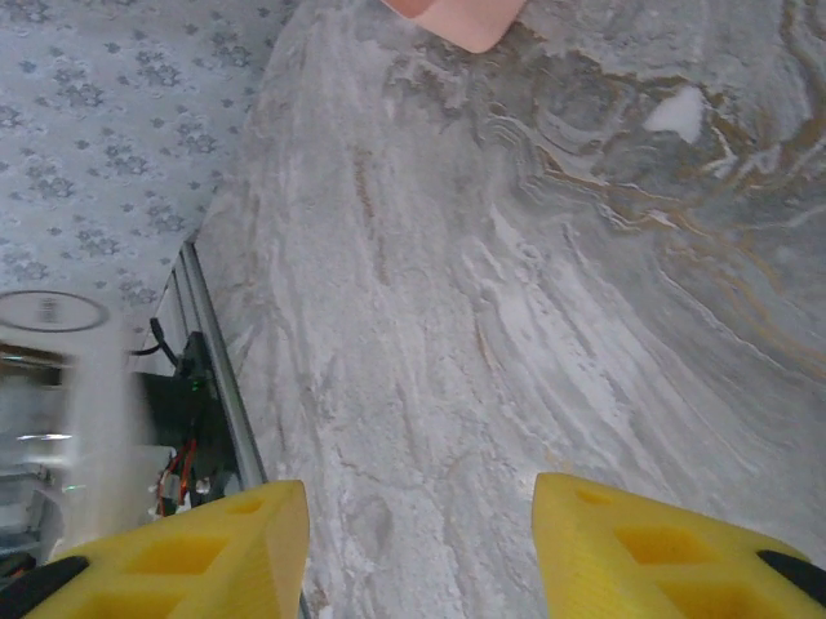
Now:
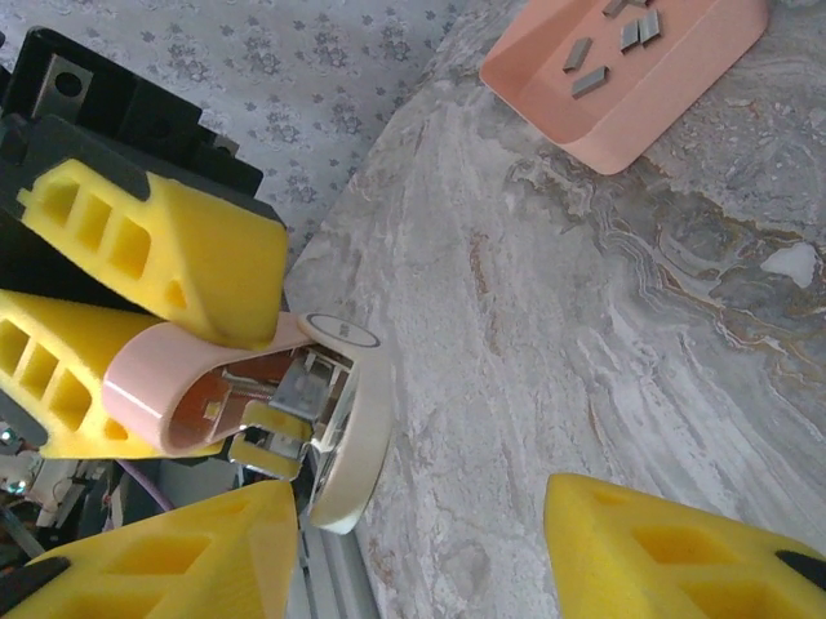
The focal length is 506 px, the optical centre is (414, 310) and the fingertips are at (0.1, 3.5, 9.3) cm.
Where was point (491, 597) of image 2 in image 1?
[395, 556]
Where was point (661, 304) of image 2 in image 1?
[543, 194]
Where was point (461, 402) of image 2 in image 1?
[356, 344]
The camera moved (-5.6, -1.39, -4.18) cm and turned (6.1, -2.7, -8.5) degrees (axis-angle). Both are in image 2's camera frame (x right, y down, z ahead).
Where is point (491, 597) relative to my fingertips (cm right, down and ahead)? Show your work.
Same point in image 1: (395, 556)
Lens distortion: small
Corrected for the turn = (395, 556) rotated by (-6.1, 2.7, 8.5) degrees = (376, 621)
Shift in x = 376 − 491 = -115 px
Pixels from centre = 376 − 414 = -38 px
Depth = (focal length × move right − pixels from centre × move ahead) / shift = (506 × (-5.6) − (-38) × (-4.18)) / (-115) = (-2833.6 − 158.84) / (-115) = -2992.44 / (-115) = 26.0 cm
Right of the camera ≈ 4.0 cm
Down from the camera ≈ 15.0 cm
From the fingertips = (right, down, depth) − fingertips = (4.0, 15.0, 26.0) − (0.1, 3.5, 9.3) = (3.9, 11.5, 16.7) cm
If I closed now, would that point be between the fingertips? no
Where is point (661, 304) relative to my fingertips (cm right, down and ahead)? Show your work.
Same point in image 1: (543, 194)
Lens distortion: small
Corrected for the turn = (543, 194) rotated by (-6.1, 2.7, 8.5) degrees = (578, 270)
Shift in x = 578 − 661 = -83 px
Pixels from centre = 578 − 414 = 164 px
Depth = (focal length × move right − pixels from centre × move ahead) / shift = (506 × (-5.6) − 164 × (-4.18)) / (-83) = (-2833.6 − (-685.52)) / (-83) = -2148.08 / (-83) = 25.9 cm
Right of the camera = (x − centre x) × depth / focal length = (661 − 414) × 25.9 / 506 = 12.6 cm
Down from the camera = (y − centre y) × depth / focal length = (304 − 310) × 25.9 / 506 = -0.3 cm
From the fingertips = (right, down, depth) − fingertips = (12.6, -0.3, 25.9) − (0.1, 3.5, 9.3) = (12.5, -3.8, 16.6) cm
If I closed now, would that point be between the fingertips? no
